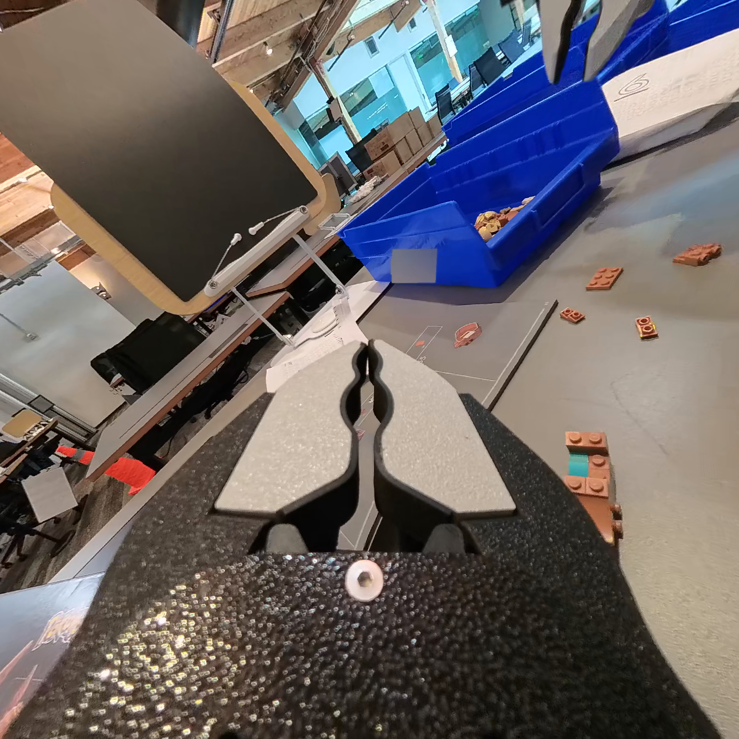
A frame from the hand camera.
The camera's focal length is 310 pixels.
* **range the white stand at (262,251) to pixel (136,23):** 37.6 cm
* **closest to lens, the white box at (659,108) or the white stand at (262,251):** the white box
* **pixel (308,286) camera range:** 210.6 cm
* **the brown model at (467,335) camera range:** 29.3 cm
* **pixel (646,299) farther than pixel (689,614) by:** 10.3 cm
